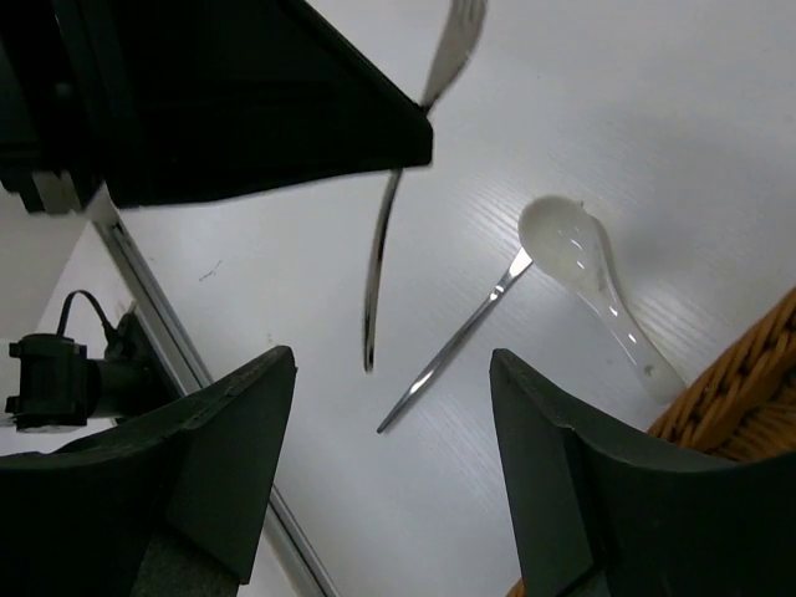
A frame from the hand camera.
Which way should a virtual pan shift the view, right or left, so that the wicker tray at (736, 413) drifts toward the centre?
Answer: right
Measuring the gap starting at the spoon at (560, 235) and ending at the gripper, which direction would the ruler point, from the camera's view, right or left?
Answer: left
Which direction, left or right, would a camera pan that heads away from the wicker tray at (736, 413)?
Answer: left
